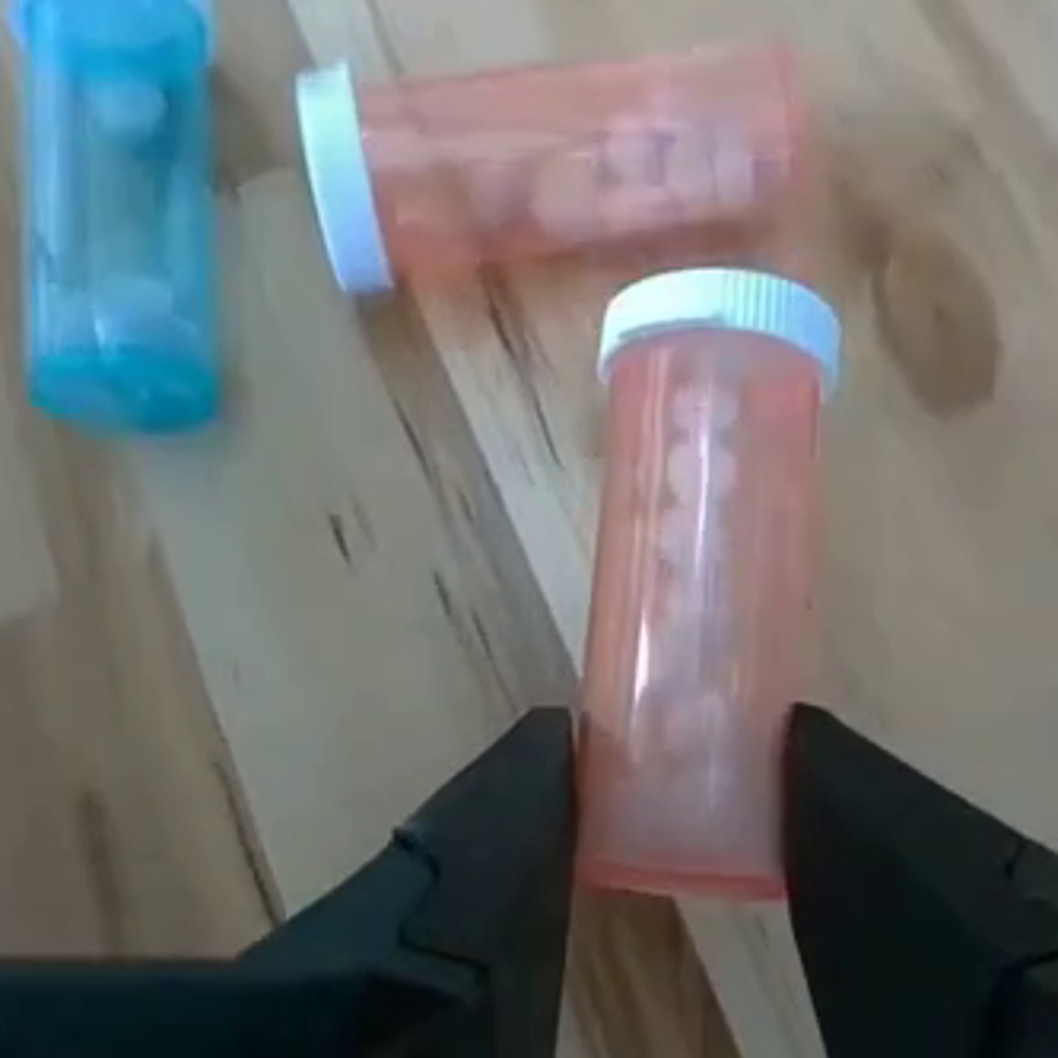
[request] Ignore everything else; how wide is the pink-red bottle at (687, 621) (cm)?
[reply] 2.3 cm
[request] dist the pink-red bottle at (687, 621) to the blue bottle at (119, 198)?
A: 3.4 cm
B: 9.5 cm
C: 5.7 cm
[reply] B: 9.5 cm
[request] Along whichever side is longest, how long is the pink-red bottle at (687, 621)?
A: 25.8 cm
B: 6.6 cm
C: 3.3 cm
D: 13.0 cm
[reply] B: 6.6 cm
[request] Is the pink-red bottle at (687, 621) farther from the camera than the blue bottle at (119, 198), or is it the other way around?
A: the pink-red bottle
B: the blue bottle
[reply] B: the blue bottle
